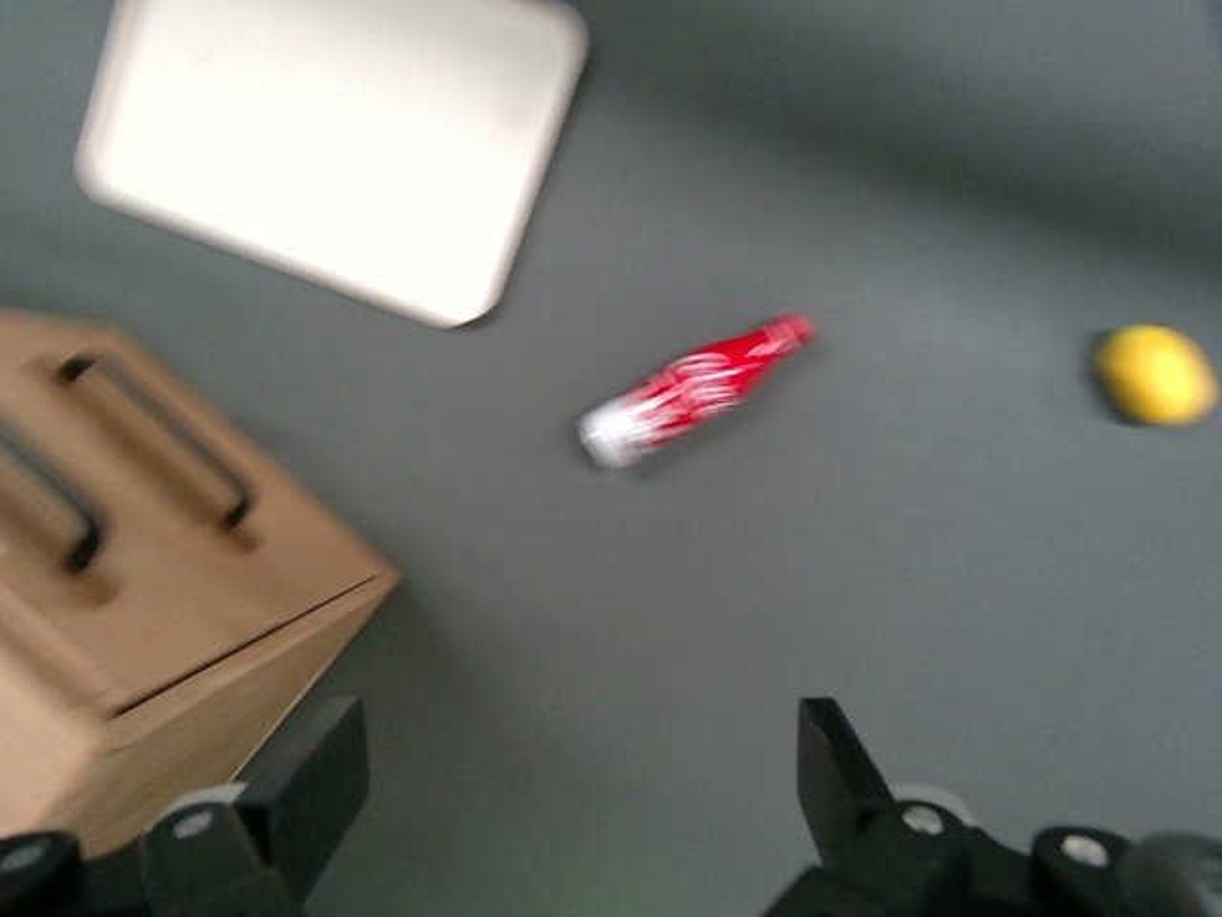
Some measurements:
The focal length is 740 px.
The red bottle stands 4 cm high.
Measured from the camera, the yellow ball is 56 cm away.
